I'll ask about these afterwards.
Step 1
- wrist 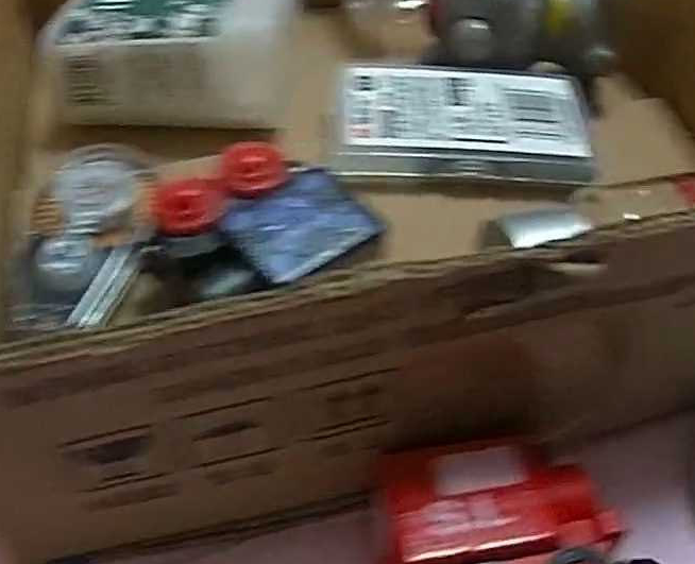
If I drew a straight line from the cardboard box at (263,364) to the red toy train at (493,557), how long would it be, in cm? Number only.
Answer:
6.1
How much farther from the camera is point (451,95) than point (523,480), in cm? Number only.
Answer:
9.9
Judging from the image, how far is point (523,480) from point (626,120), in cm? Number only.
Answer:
16.7
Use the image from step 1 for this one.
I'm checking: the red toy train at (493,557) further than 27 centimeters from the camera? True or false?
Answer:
False.
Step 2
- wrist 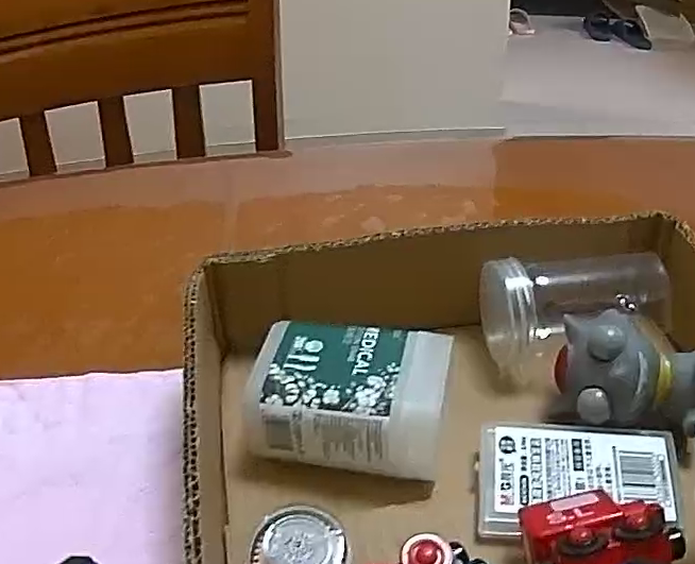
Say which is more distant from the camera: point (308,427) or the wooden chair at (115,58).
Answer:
wooden chair at (115,58)
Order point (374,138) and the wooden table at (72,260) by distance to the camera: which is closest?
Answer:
wooden table at (72,260)
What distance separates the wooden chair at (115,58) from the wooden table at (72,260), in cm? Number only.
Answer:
35.1
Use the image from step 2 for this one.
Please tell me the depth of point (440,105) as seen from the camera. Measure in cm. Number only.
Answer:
221.5
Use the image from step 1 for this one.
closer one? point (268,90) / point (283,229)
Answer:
point (283,229)
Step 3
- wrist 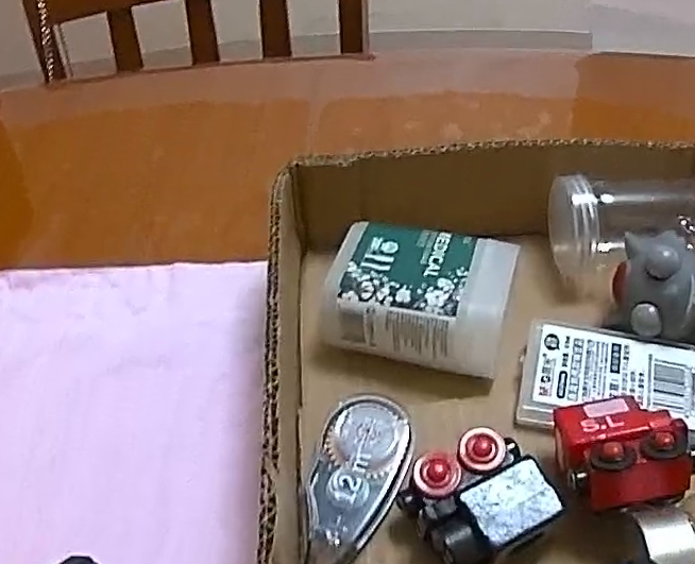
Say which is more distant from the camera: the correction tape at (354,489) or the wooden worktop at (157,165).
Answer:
wooden worktop
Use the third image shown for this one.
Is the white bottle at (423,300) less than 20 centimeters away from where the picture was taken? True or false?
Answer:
False.
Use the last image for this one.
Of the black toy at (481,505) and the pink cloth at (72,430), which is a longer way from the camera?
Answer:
pink cloth
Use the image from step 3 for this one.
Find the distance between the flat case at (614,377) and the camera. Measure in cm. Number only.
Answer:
33.7
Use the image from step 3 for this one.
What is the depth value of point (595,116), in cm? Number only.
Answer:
55.1
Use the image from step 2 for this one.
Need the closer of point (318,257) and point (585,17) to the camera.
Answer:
point (318,257)
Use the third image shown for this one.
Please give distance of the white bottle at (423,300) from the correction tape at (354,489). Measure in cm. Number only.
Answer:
8.7
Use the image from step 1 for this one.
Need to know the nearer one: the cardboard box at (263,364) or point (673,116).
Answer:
cardboard box at (263,364)
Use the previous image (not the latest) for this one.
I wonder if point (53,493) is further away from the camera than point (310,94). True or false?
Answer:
False.
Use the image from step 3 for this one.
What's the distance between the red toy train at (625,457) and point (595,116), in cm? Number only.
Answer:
33.9
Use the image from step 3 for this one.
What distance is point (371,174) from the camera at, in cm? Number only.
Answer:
40.7
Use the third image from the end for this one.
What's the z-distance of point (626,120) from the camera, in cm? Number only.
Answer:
27.6
